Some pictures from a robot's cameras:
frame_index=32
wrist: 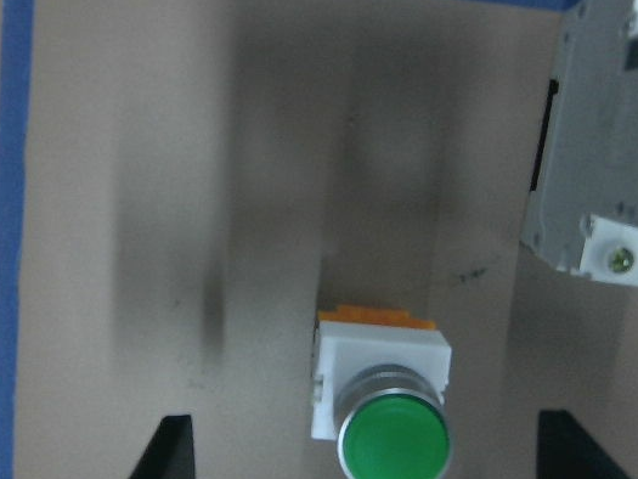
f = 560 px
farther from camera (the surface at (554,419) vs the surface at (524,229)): The surface at (524,229)
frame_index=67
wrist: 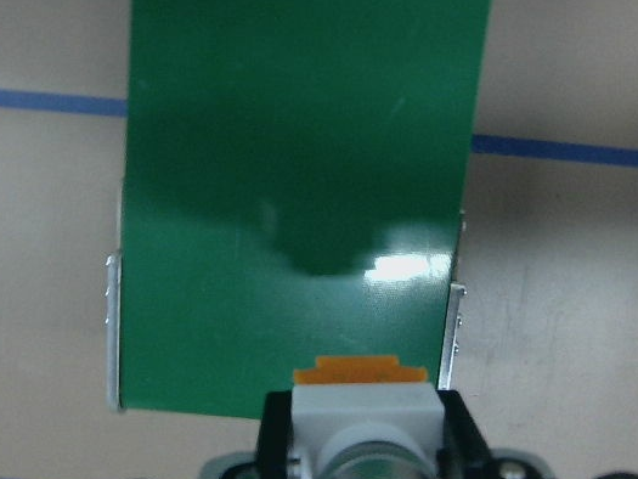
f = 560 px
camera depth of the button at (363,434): 13 cm
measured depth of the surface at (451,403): 15 cm
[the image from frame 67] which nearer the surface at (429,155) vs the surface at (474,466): The surface at (474,466)
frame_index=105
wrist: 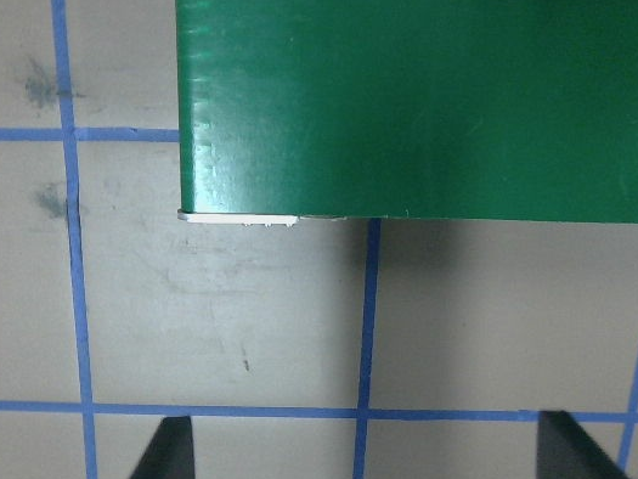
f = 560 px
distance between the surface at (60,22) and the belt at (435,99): 28 cm
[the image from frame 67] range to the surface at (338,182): 24 cm
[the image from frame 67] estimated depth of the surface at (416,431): 14 cm
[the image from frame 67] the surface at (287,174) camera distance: 24 cm
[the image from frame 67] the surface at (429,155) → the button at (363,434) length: 14 cm
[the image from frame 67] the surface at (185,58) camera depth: 23 cm
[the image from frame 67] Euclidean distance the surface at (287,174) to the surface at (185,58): 6 cm
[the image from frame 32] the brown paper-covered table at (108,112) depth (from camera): 18 cm
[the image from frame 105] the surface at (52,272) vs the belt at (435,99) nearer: The belt at (435,99)
